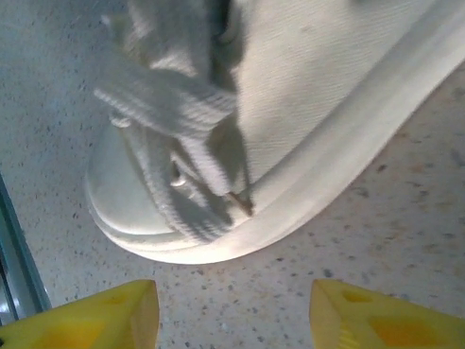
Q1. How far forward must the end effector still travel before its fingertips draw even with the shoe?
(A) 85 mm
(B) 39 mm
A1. B

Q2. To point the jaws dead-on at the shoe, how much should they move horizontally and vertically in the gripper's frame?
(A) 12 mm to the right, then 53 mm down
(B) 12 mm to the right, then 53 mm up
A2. B

